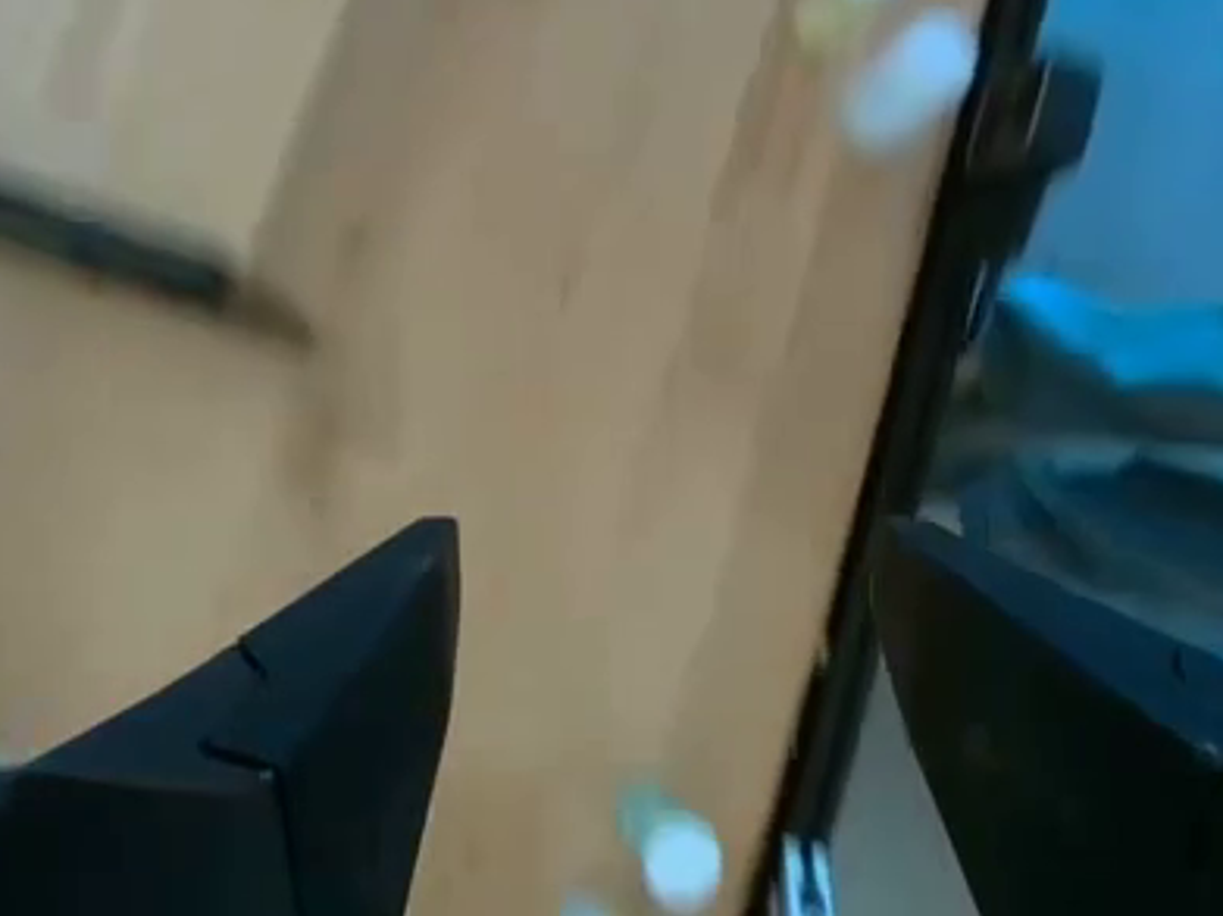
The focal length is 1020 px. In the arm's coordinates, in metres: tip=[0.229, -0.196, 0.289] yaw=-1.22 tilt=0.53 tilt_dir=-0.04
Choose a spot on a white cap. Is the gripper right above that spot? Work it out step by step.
White cap: pixel (680, 842)
Spot straight below the gripper: (435, 542)
Error right in the picture: about 0.079 m
Error up in the picture: about -0.101 m
Picture right, in the arm's axes = (cos(yaw), sin(yaw)) = (cos(-1.22), sin(-1.22)) = (0.344, -0.939)
Picture up, in the arm's axes = (-sin(yaw), cos(yaw)) = (0.939, 0.344)
Move = error right * picture right + error up * picture up = 0.079 * (0.344, -0.939) + (-0.101) * (0.939, 0.344) = (-0.068, -0.109) m
New position = tip + move = (0.229, -0.196) + (-0.068, -0.109) = (0.161, -0.305) m
Distance to move = sqrt((-0.068)^2 + (-0.109)^2) = 0.128 m
Lined up (within 0.02 m)? 0.128 >= 0.02, so no
